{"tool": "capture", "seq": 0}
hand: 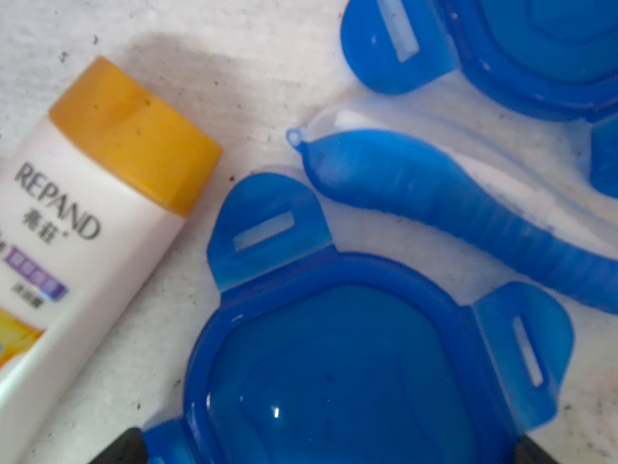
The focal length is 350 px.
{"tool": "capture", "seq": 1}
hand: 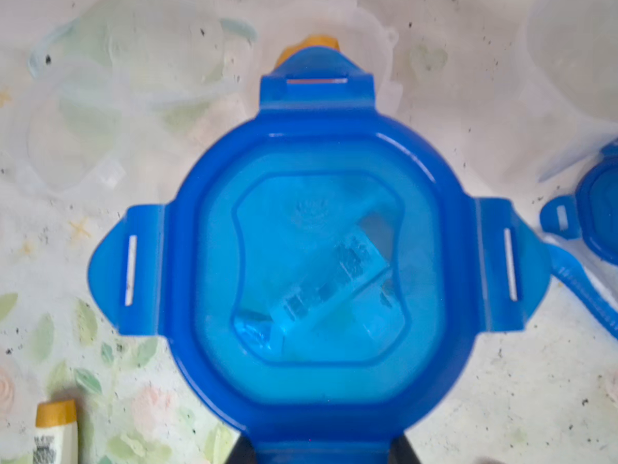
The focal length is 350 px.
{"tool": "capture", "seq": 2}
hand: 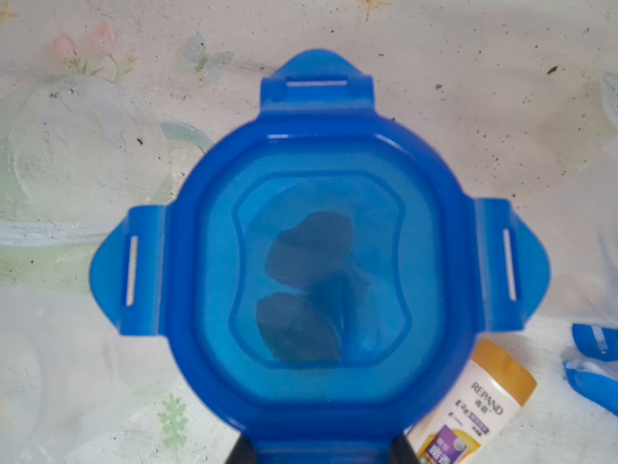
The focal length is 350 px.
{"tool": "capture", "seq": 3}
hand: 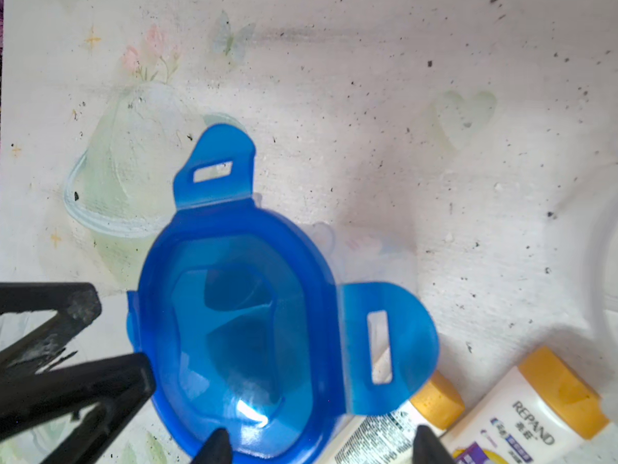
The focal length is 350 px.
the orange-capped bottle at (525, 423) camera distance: 17.8 centimetres
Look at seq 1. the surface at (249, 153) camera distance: 9.8 centimetres
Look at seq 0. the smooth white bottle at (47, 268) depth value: 8.0 centimetres
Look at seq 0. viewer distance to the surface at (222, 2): 10.2 centimetres
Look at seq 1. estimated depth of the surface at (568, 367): 25.8 centimetres
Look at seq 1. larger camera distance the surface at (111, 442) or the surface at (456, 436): the surface at (111, 442)
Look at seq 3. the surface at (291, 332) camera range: 10.4 centimetres
